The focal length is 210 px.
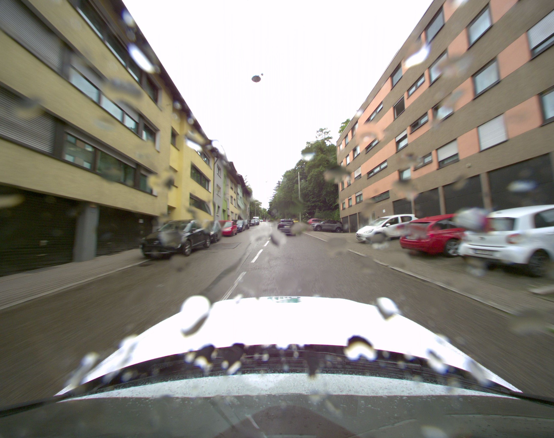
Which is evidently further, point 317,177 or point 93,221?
point 317,177

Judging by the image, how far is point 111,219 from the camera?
960 cm

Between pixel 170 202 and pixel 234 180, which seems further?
pixel 234 180

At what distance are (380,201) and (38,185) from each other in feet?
68.5

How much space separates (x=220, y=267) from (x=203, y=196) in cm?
1617

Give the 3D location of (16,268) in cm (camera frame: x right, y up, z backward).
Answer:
(-771, -145, -604)

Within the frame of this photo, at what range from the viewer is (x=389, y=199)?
17646mm

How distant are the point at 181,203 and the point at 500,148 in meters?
18.8

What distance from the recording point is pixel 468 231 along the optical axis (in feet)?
19.8

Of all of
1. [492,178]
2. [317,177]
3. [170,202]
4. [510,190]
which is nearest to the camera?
[510,190]

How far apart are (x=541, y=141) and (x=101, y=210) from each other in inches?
671

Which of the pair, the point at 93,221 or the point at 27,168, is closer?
the point at 27,168

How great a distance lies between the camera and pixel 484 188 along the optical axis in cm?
987

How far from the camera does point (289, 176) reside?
53.2 meters

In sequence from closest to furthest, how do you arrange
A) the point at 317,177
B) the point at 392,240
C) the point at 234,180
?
the point at 392,240
the point at 317,177
the point at 234,180

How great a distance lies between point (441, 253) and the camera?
7.90 metres

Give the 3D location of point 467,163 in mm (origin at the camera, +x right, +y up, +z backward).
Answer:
(9637, 2766, -10718)

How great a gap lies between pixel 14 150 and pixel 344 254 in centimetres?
1118

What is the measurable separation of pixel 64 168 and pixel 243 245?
804 centimetres

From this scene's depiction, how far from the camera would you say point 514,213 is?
5241 mm

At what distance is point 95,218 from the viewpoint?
8.44 meters

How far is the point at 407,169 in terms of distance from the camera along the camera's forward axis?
15.7 meters

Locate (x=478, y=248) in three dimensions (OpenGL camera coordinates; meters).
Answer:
(5.48, -0.84, -5.75)
